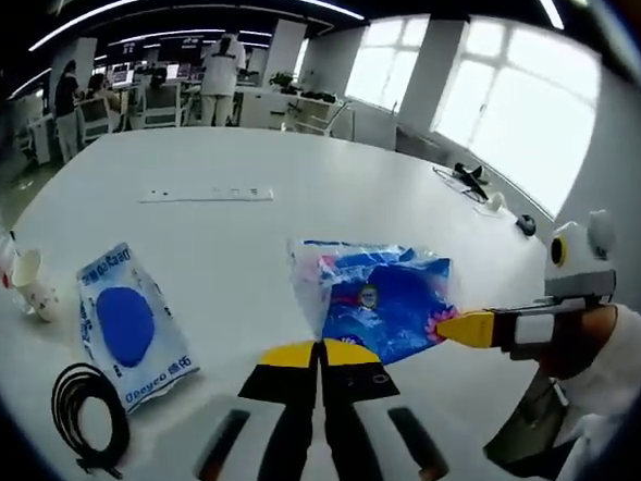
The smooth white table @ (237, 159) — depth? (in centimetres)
58.8 cm
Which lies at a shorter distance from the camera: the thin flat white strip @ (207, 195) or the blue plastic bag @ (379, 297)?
the blue plastic bag
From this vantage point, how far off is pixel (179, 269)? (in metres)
0.272 m
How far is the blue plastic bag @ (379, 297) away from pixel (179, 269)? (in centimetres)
26.6 cm
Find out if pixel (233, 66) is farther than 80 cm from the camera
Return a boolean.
true
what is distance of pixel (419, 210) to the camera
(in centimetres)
62.4 cm
